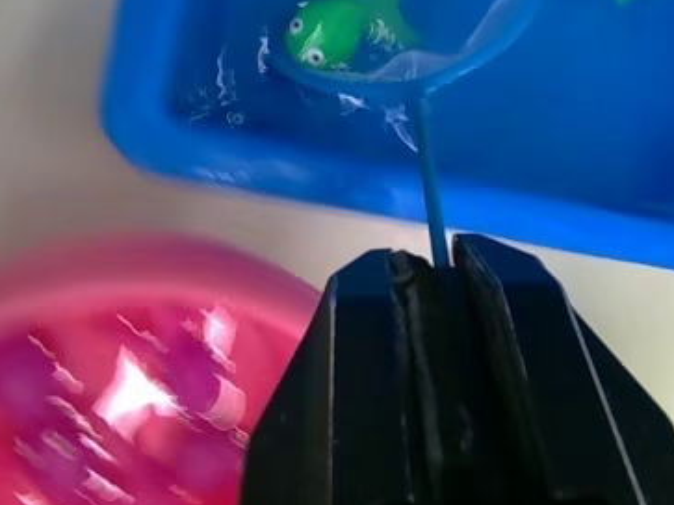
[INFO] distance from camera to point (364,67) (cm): 17.7
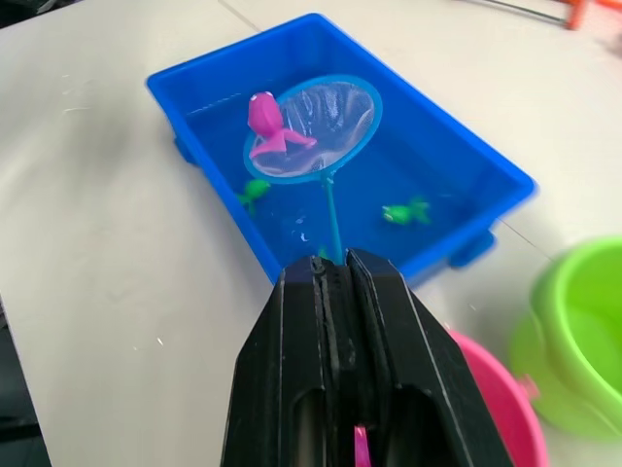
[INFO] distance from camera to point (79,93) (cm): 49.2
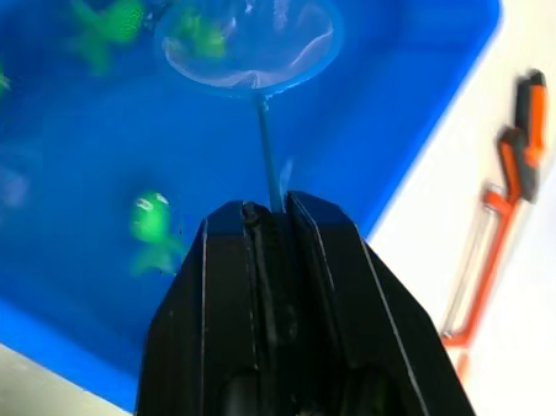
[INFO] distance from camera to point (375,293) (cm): 6.7
